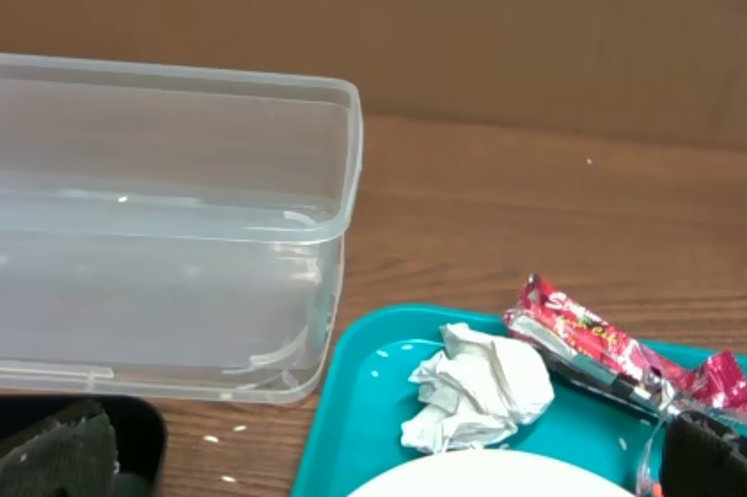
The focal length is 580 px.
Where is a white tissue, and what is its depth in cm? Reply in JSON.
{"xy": [485, 378], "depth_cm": 27.7}
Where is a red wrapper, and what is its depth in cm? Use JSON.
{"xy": [714, 389], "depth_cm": 27.0}
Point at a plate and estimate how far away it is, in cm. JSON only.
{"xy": [446, 494], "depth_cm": 24.5}
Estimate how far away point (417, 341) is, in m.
0.335
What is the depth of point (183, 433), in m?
0.274
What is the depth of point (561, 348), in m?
0.297
